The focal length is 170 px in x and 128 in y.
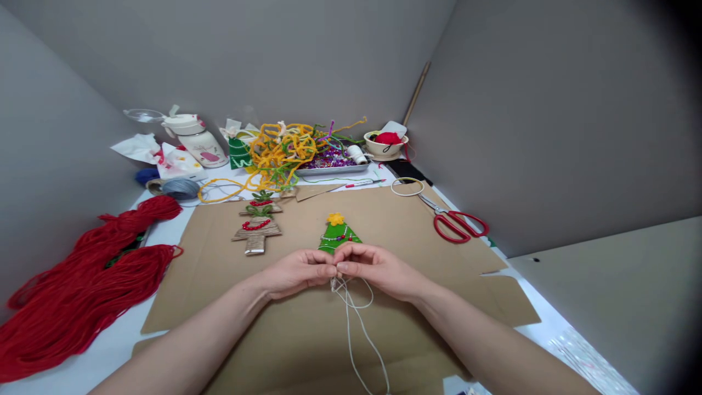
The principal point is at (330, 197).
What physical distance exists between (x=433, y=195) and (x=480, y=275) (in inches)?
9.24

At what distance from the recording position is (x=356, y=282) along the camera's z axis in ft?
0.931

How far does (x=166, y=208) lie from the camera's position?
0.378 metres

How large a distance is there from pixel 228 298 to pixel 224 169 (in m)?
0.452

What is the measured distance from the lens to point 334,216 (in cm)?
35.9

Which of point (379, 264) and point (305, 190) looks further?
point (305, 190)

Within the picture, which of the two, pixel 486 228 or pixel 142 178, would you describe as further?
pixel 142 178

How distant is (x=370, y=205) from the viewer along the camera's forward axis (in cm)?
41.7

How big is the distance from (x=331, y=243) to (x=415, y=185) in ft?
1.021

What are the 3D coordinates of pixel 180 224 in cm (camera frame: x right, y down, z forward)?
(-32.9, 7.8, 37.5)

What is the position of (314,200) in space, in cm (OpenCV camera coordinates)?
(-3.9, 1.0, 42.5)

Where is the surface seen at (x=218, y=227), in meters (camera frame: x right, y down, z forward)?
(-0.236, 0.085, 0.362)

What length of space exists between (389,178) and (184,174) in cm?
56.3

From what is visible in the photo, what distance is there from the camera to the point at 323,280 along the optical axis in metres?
0.255

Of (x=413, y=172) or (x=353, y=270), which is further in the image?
(x=413, y=172)

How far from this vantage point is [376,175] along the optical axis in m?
0.513

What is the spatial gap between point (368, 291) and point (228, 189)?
17.54 inches

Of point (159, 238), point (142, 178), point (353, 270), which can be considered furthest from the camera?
point (142, 178)

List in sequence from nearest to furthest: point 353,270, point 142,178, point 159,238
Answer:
point 353,270
point 159,238
point 142,178

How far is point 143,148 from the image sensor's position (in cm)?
43.6

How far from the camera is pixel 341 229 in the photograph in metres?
0.343

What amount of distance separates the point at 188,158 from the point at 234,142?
0.479ft

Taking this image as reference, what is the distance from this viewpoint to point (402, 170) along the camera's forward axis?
534 mm
